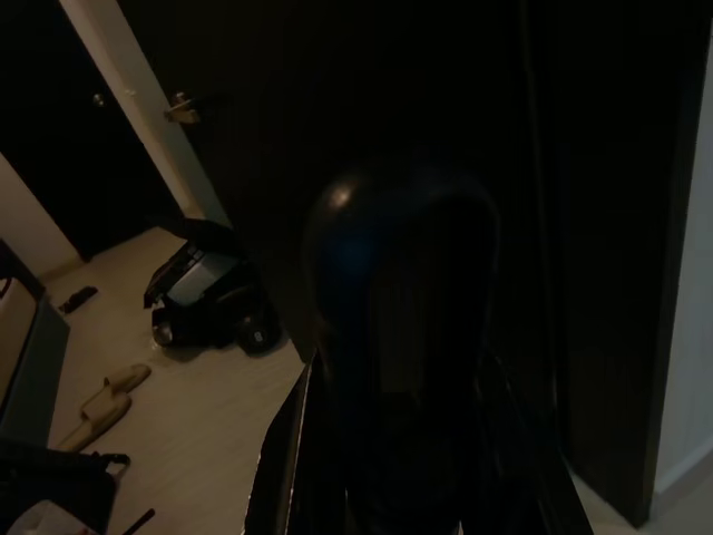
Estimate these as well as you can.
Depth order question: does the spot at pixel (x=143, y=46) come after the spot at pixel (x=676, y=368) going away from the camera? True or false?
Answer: true
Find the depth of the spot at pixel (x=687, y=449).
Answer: 0.711 m
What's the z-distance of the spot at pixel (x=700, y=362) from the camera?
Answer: 0.579 m
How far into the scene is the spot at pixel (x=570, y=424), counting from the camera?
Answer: 0.776 m
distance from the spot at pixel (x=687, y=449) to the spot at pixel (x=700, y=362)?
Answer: 0.229 m
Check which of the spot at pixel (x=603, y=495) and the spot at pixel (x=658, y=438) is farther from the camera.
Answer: the spot at pixel (x=603, y=495)
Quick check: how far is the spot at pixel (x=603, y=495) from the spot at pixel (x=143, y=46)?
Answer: 1.201 m
